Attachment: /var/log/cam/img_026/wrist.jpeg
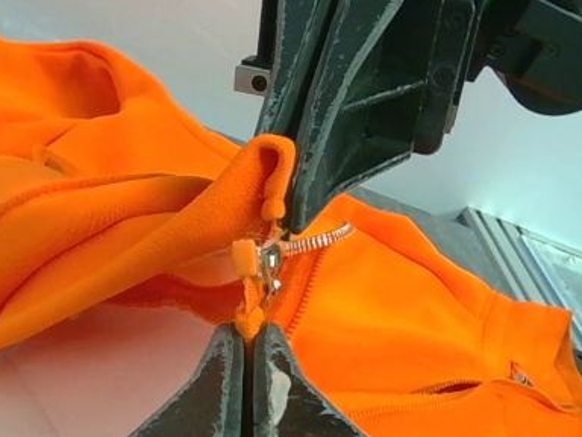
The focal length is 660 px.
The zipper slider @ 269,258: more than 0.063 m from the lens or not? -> yes
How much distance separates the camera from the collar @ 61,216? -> 0.195 m
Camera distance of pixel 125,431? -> 0.283 m
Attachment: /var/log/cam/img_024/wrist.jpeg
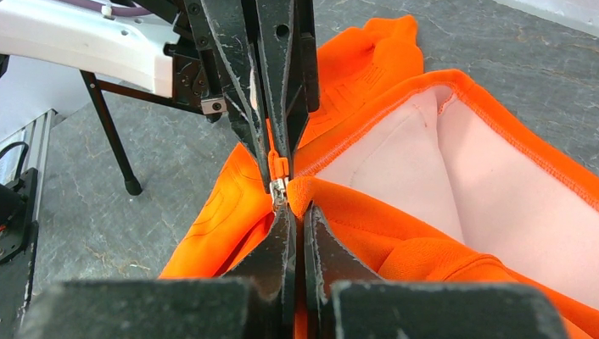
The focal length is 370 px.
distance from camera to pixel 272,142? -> 0.181 m
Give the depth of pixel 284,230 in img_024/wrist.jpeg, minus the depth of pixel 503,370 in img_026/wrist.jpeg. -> -0.377 m
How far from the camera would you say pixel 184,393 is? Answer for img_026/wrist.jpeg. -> 0.100 m
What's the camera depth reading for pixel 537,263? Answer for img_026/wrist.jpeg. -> 0.697 m
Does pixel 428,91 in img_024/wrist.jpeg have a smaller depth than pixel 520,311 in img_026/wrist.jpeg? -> yes
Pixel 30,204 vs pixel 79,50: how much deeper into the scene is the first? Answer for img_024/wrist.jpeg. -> 0.282 m
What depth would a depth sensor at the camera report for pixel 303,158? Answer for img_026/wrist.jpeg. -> 0.161 m
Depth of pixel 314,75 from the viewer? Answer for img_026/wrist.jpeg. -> 0.171 m
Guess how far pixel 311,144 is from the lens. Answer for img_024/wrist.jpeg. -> 0.365 m
